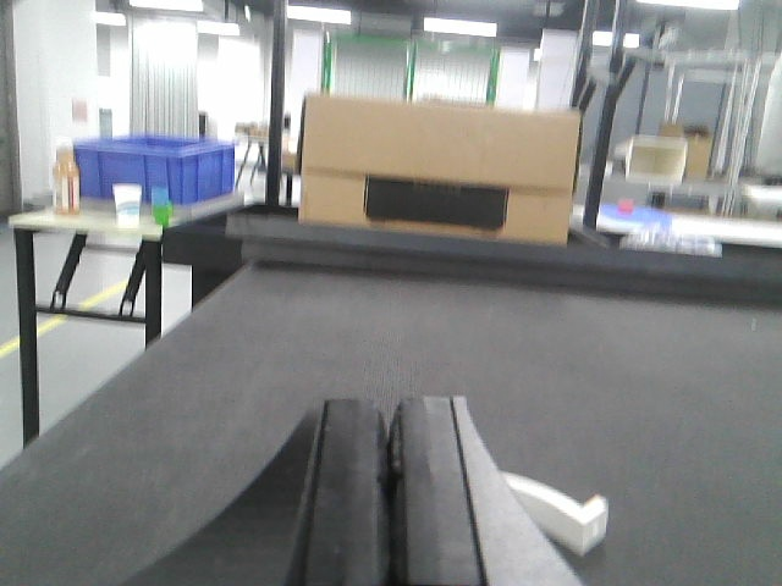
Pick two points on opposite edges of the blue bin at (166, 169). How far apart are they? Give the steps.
Real size ≈ 45.4 cm
Edges: (77, 164), (233, 174)
Apparent size = sqrt((233 - 77)^2 + (174 - 164)^2) = 156 px
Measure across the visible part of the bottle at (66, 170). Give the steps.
Real size ≈ 17.1 cm
Edges: (66, 147), (66, 213)
Apparent size = 213 - 147 = 66 px
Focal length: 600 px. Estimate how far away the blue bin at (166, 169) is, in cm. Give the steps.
Depth = focal length * real size / apparent size = 600 * 45.4 / 156 = 174.6 cm
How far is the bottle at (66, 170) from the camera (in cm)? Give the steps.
Depth = focal length * real size / apparent size = 600 * 17.1 / 66 = 155.5 cm
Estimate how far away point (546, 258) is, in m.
1.00
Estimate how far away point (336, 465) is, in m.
0.09
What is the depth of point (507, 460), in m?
0.47
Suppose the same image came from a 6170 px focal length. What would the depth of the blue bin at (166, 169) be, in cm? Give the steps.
Depth = focal length * real size / apparent size = 6170 * 45.4 / 156 = 1795.6 cm
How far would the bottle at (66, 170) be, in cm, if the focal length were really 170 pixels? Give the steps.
Depth = focal length * real size / apparent size = 170 * 17.1 / 66 = 44.0 cm
